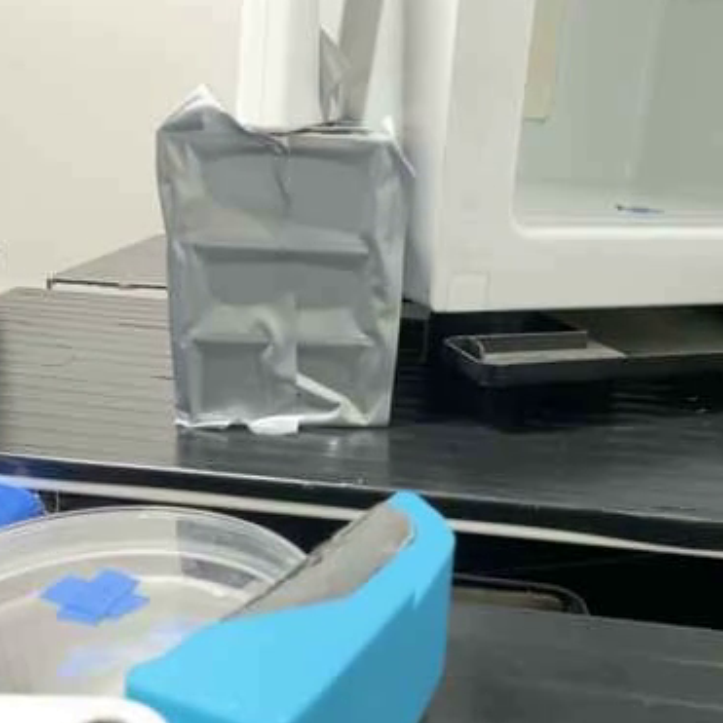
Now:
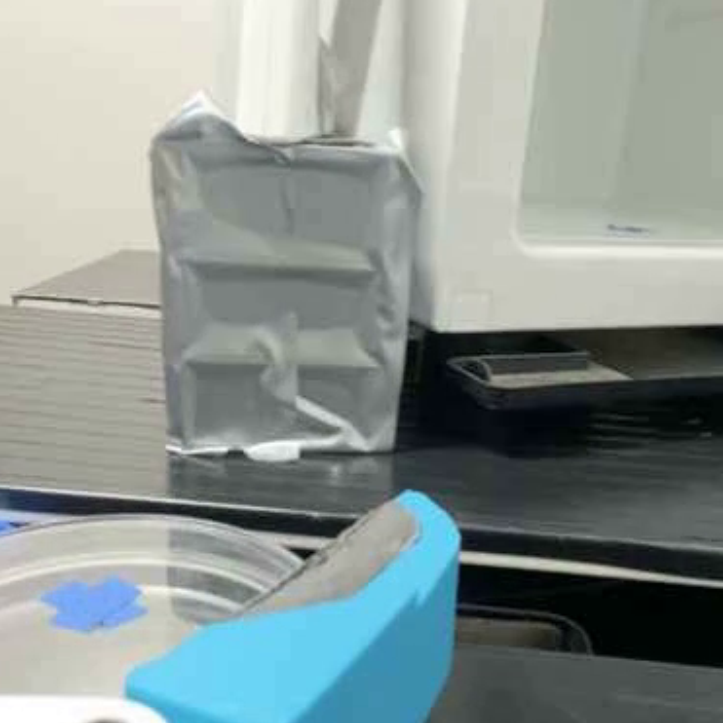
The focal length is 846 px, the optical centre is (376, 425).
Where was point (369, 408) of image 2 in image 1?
[366, 384]
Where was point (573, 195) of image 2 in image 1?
[595, 176]
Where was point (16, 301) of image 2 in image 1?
[50, 284]
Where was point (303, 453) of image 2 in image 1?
[302, 426]
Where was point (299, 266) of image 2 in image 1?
[297, 249]
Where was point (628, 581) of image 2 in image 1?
[605, 549]
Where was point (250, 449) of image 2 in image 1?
[253, 423]
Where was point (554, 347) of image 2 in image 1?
[553, 326]
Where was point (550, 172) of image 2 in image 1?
[571, 153]
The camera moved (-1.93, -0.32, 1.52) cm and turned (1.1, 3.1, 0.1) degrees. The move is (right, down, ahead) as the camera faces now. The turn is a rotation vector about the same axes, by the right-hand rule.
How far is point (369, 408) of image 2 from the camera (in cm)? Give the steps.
Same point in image 1: (366, 384)
Lens distortion: small
Corrected for the turn = (366, 384) rotated by (-1.1, -3.1, -0.1) degrees = (320, 400)
Shift in x = 320 - 369 = -49 px
Pixels from centre = 320 - 376 = -56 px
Depth = (focal length * move right - pixels from centre * move ahead) / shift = (846 * (-1.93) - (-56) * 1.52) / (-49) = (-1632.78 - (-85.12)) / (-49) = -1547.66 / (-49) = 31.6 cm
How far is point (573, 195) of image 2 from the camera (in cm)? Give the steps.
Same point in image 1: (595, 176)
Lens distortion: small
Corrected for the turn = (595, 176) rotated by (-1.1, -3.1, -0.1) degrees = (545, 196)
Shift in x = 545 - 573 = -28 px
Pixels from centre = 545 - 376 = 169 px
Depth = (focal length * move right - pixels from centre * move ahead) / shift = (846 * (-1.93) - 169 * 1.52) / (-28) = (-1632.78 - 256.88) / (-28) = -1889.66 / (-28) = 67.5 cm
